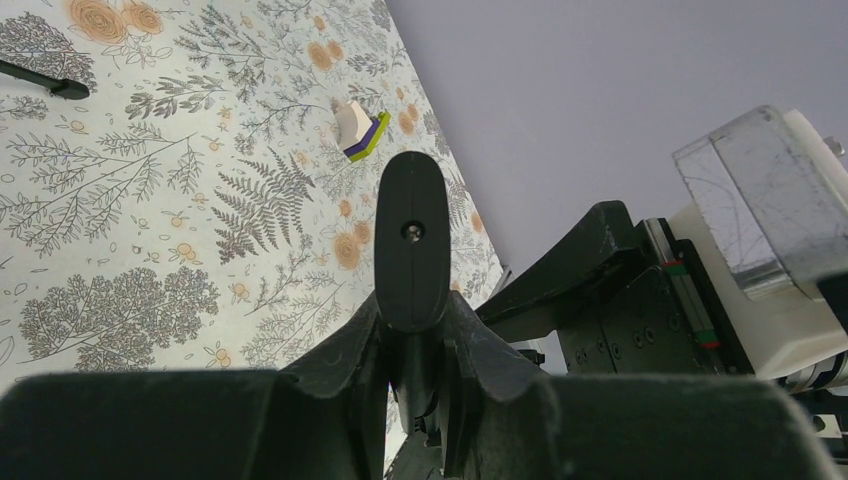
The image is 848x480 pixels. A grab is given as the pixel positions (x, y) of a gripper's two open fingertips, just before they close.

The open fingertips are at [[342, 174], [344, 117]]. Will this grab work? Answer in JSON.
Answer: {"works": false, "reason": "finger_hits_object"}

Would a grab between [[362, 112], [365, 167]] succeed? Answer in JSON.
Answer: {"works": true}

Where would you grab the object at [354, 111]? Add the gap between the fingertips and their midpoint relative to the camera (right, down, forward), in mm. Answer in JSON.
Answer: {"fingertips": [[336, 101], [365, 163]], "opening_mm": 87, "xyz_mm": [-100, -149, 572]}

